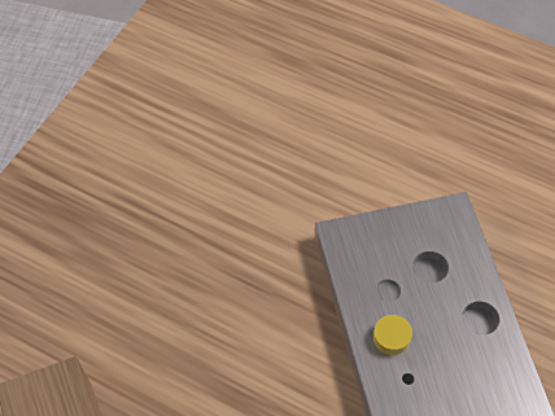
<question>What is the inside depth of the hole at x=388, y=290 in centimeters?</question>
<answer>0.3 cm.</answer>
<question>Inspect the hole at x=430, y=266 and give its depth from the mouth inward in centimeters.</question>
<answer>0.9 cm.</answer>
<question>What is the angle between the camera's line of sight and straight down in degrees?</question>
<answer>33°.</answer>
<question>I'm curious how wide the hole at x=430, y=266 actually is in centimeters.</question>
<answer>2.1 cm.</answer>
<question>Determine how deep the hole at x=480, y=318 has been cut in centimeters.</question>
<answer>0.9 cm.</answer>
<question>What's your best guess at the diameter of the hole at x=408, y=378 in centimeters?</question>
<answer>0.7 cm.</answer>
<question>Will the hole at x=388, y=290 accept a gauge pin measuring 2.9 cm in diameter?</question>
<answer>No.</answer>
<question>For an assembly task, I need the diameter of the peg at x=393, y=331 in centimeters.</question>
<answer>2.1 cm.</answer>
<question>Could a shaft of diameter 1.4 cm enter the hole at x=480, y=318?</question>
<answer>Yes.</answer>
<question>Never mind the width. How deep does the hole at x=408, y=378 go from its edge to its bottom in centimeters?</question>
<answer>1.1 cm.</answer>
